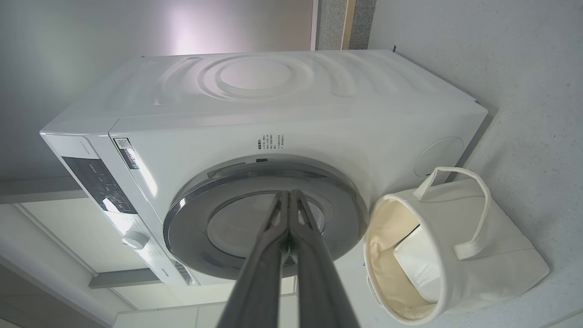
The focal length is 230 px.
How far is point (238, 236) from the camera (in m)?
0.615
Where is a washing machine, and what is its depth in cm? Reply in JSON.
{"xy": [203, 131], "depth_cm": 38.1}
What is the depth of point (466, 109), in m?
0.428
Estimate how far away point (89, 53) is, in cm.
104.3
